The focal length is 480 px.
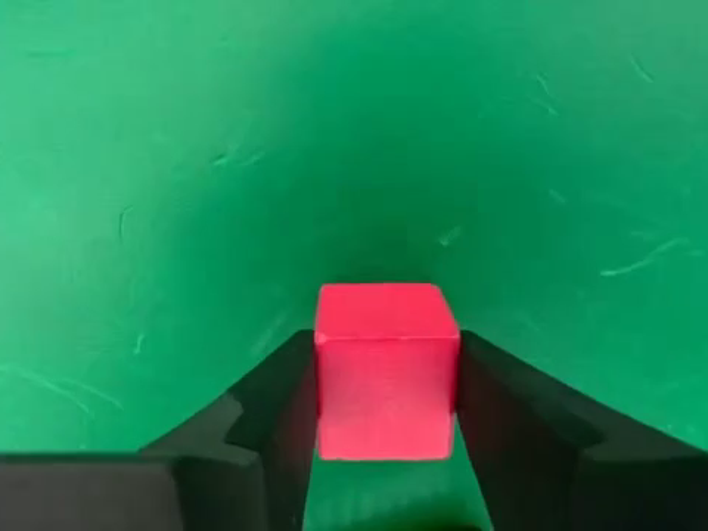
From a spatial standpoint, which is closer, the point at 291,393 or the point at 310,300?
the point at 291,393

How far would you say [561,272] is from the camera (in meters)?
0.123

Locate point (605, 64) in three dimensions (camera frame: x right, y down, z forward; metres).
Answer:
(0.055, -0.044, 0.106)

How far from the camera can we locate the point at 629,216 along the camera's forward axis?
118 millimetres

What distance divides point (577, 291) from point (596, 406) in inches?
2.41

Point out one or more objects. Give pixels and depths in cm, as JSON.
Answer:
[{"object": "magenta-red cube", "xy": [384, 368], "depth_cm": 9.3}]

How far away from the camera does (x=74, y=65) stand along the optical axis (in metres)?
0.107

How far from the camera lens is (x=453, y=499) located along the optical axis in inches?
5.77

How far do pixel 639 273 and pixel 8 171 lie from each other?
0.525 ft

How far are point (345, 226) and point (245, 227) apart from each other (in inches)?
0.98

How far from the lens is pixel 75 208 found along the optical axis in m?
0.118

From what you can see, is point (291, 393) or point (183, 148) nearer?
point (291, 393)

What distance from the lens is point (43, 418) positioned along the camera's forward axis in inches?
5.43

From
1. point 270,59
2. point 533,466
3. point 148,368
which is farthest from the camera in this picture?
point 148,368

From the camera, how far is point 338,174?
0.374 ft

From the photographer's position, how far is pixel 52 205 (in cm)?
11.8

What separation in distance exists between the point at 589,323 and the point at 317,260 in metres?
0.074

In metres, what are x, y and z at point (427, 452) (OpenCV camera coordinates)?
(0.015, 0.039, 0.100)
